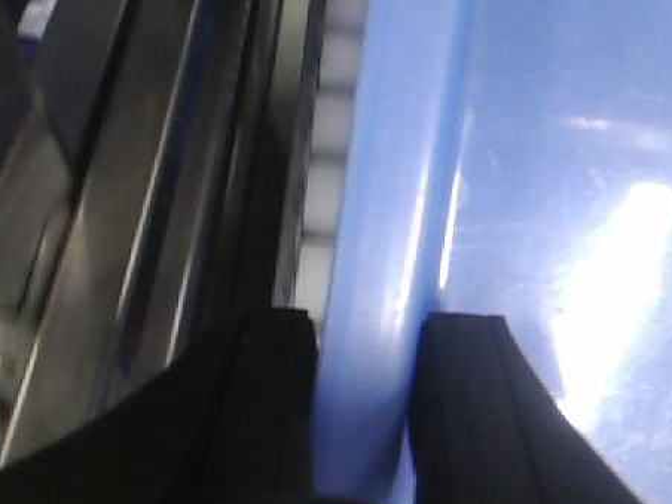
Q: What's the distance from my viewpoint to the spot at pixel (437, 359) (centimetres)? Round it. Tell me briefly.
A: The depth of the spot at pixel (437, 359) is 10 cm.
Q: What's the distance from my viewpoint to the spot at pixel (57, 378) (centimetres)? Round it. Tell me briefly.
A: The depth of the spot at pixel (57, 378) is 26 cm.
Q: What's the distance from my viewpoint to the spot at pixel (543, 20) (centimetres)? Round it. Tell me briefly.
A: The depth of the spot at pixel (543, 20) is 23 cm.
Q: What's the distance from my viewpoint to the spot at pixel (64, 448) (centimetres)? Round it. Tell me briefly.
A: The depth of the spot at pixel (64, 448) is 7 cm.
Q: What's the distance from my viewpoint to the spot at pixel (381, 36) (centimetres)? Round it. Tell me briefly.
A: The depth of the spot at pixel (381, 36) is 12 cm.
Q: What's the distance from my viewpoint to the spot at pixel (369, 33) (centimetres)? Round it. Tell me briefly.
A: The depth of the spot at pixel (369, 33) is 12 cm.
